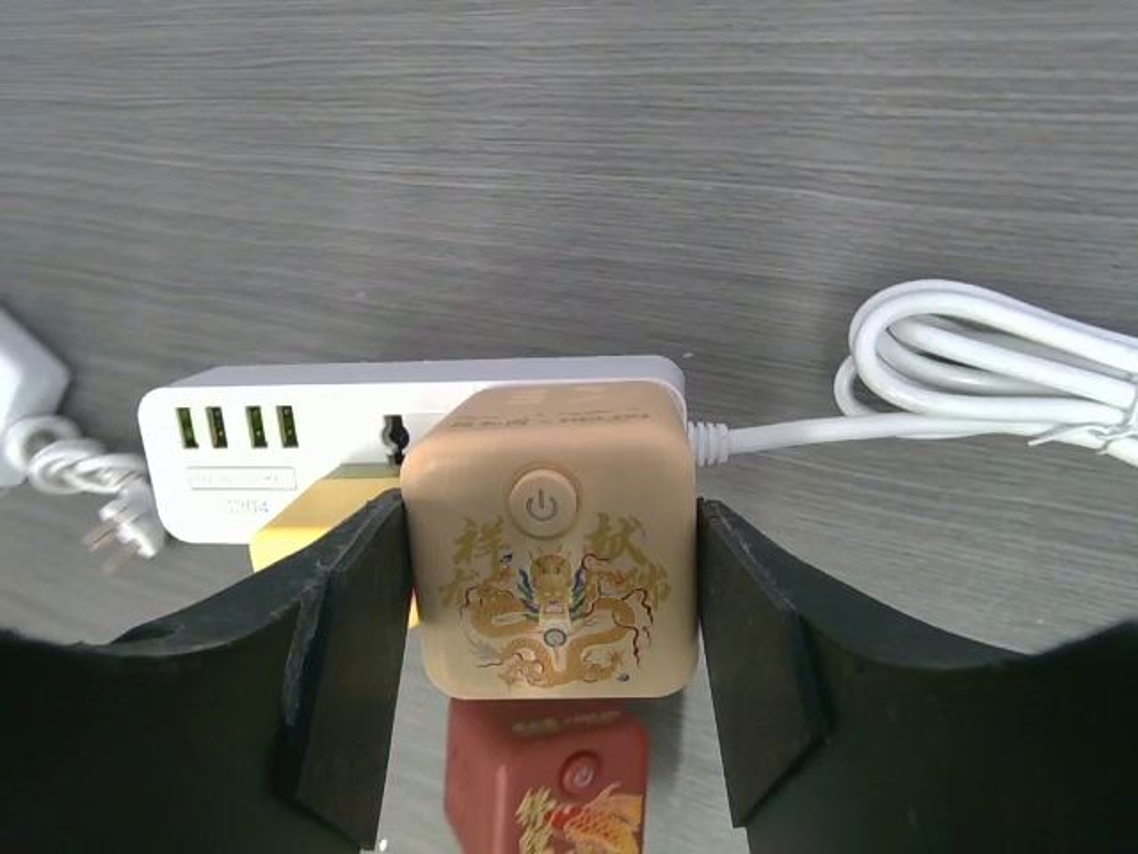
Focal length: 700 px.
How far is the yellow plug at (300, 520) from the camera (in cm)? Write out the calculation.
Real size ≈ 4.2 cm
Endpoints: (250, 554), (384, 466)
Size in the image = sqrt((384 - 250)^2 + (554 - 466)^2) = 160 px
Depth = focal length * real size / size in the image = 700 * 4.2 / 160 = 18.4 cm
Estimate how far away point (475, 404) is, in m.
0.155
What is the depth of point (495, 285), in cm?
29.8
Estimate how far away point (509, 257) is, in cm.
29.6
